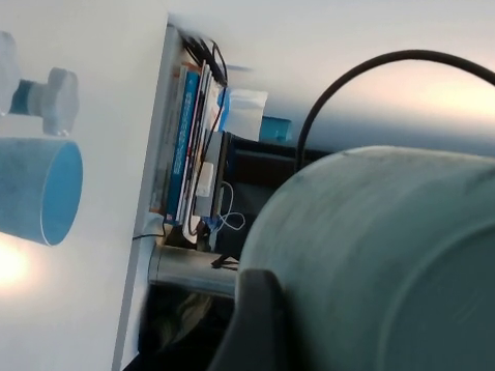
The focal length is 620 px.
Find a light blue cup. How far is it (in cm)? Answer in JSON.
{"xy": [16, 187], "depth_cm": 30.6}
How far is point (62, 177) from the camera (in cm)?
33.0
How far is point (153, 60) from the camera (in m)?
0.607
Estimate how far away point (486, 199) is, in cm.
8.4
